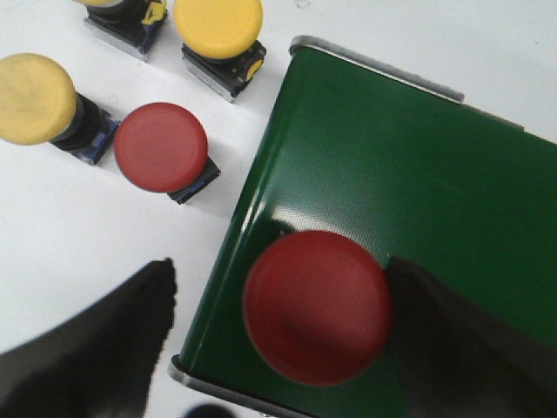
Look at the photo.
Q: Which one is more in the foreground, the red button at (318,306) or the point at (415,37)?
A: the red button at (318,306)
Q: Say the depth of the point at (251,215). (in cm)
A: 18.6 centimeters
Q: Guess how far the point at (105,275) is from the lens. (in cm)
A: 24.5 centimeters
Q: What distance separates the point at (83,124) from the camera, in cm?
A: 20.6 centimeters
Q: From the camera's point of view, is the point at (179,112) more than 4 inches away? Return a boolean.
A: true
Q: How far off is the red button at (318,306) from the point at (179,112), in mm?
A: 109 millimeters
